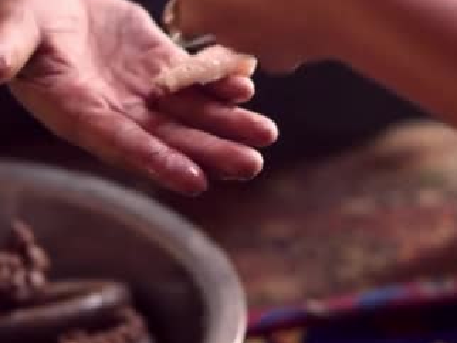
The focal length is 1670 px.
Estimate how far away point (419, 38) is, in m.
0.681
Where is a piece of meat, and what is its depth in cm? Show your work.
Position in the image: (205, 68)
Edges: (155, 81), (256, 58)
Span in pixels = sqrt((256 - 155)**2 + (81 - 58)**2) = 104 px
Real span ~ 5.0 cm
Distance = focal length * real span / span in pixels = 1670 * 5.0 / 104 = 80.3 cm
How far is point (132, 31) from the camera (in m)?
0.876
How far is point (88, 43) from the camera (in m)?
0.869
